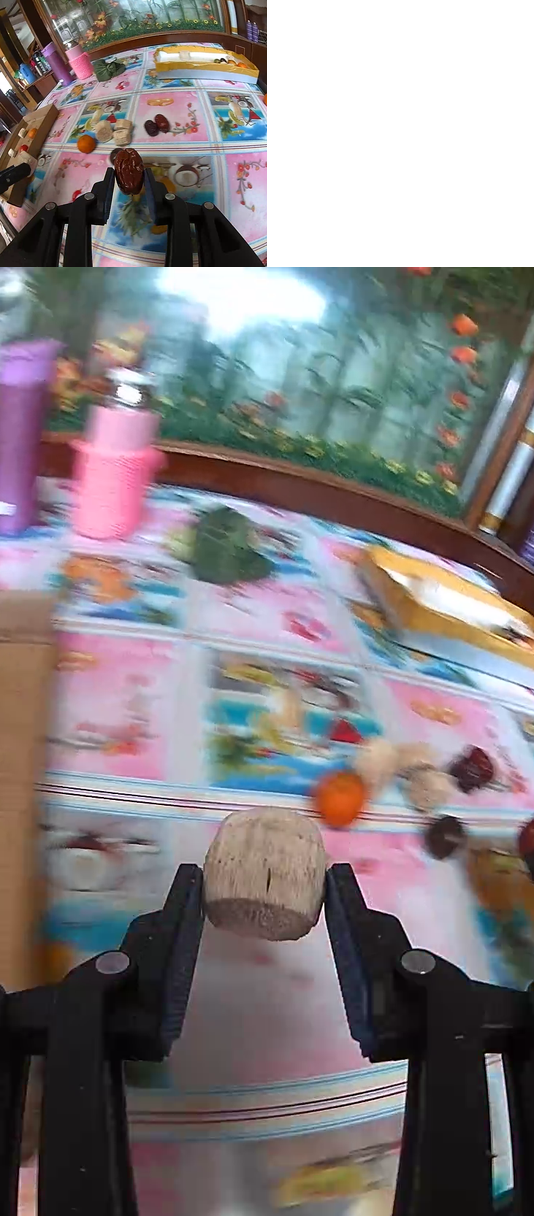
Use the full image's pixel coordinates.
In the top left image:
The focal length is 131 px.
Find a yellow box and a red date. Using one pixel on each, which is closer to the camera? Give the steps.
Yellow box: pixel (206, 65), depth ≈ 22.1 cm
Red date: pixel (129, 173), depth ≈ 11.0 cm
Compare the depths: 11.0 < 22.1
Closer: red date
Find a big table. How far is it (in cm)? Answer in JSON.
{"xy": [172, 118], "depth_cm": 21.3}
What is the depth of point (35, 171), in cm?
23.7
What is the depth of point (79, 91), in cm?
41.6
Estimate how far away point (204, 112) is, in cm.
19.9
